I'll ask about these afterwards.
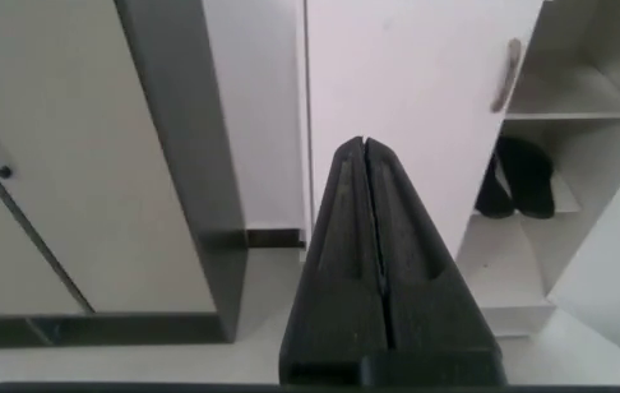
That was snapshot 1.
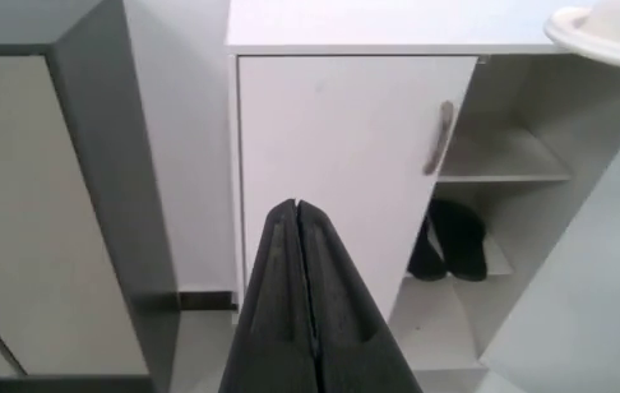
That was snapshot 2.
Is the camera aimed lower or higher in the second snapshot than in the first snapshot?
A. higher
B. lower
A
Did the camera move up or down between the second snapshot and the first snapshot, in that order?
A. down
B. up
A
